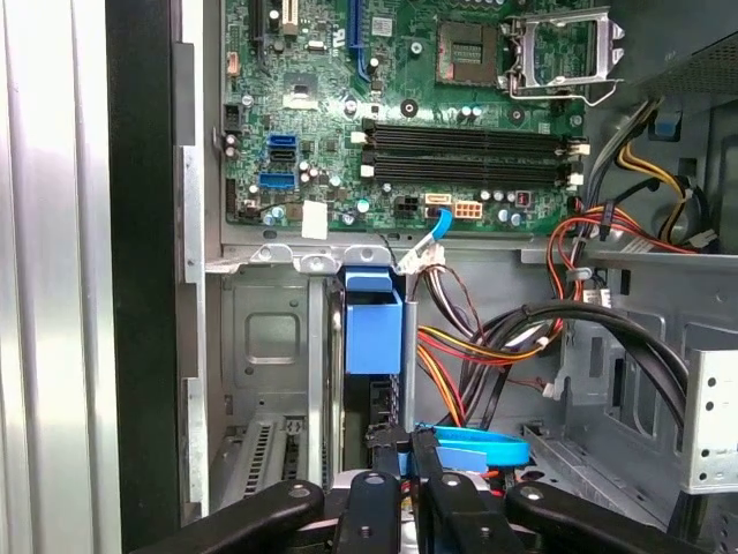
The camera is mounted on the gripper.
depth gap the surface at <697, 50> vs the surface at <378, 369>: 2.5 inches
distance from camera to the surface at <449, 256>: 12.8 inches
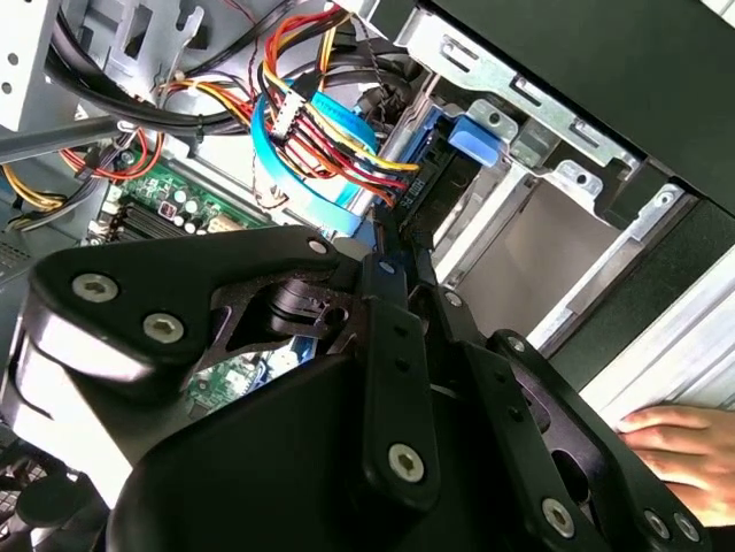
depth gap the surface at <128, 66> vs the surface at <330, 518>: 7.1 inches
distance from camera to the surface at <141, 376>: 2.6 inches
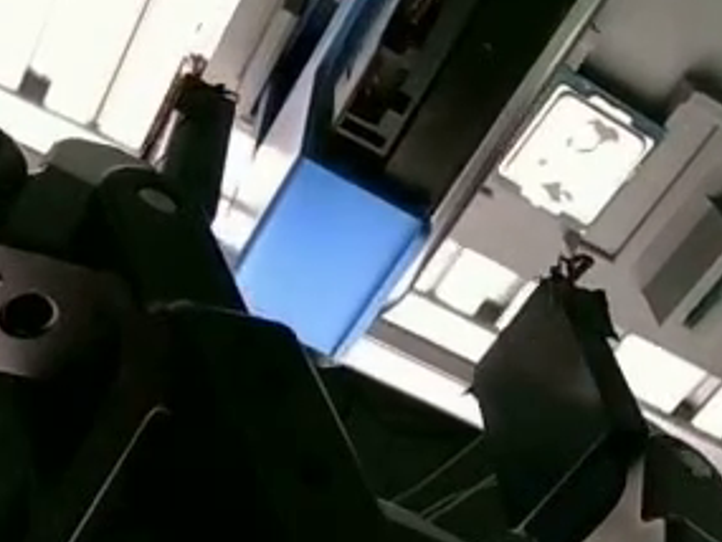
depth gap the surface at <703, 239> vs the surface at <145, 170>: 7.1 inches
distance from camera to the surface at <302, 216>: 5.5 inches
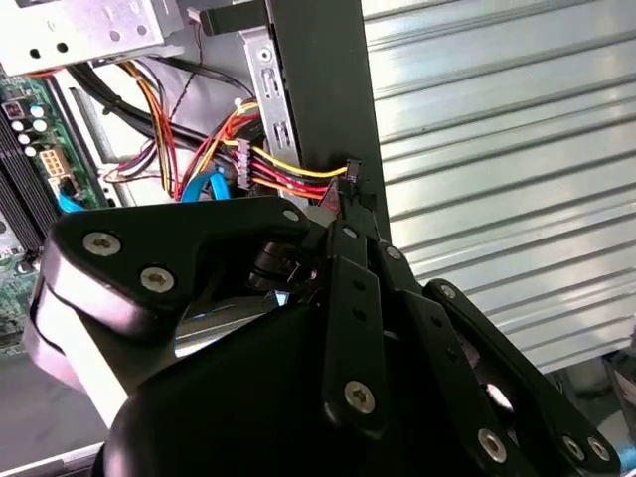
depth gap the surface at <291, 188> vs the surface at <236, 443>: 4.6 inches
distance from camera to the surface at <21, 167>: 11.3 inches
